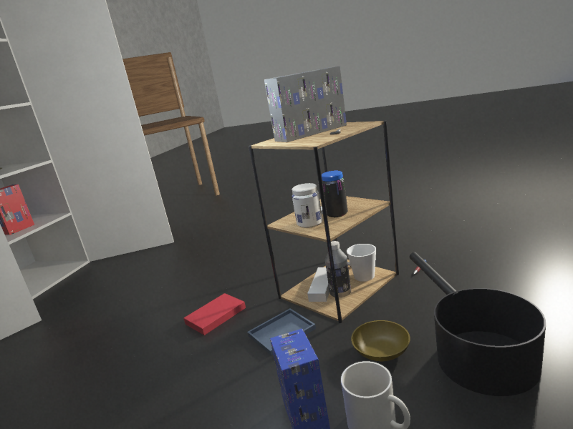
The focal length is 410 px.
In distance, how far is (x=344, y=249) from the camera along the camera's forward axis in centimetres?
146.7

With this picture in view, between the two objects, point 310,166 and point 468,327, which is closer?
point 468,327

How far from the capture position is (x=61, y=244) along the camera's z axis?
176.4cm

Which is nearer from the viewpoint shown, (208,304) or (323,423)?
(323,423)

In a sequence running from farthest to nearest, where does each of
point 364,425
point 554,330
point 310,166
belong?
point 310,166 > point 554,330 > point 364,425

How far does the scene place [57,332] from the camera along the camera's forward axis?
1251 mm

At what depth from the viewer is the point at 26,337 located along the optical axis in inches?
49.52

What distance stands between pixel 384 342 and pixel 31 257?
1.641m

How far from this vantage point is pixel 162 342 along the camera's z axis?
3.638ft

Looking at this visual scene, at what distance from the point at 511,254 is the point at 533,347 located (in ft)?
1.883

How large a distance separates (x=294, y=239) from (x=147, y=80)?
1531 millimetres

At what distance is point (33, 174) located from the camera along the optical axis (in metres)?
1.663

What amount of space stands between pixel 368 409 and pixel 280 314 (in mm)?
455

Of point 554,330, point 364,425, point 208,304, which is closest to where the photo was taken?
point 364,425

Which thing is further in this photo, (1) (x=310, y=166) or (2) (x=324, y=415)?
(1) (x=310, y=166)

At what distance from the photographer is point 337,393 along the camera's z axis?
83.8cm

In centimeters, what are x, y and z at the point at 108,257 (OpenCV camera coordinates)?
(-77.4, 18.8, 177.5)

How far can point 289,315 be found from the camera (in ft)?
3.692

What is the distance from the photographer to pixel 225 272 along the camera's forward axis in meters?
1.447

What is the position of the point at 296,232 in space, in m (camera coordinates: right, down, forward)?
(0.027, 0.046, 1.067)

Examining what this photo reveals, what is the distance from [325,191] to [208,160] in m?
1.416

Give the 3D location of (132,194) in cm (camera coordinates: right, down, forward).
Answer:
(-64.4, -8.3, 171.2)

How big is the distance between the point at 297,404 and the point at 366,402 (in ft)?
0.398
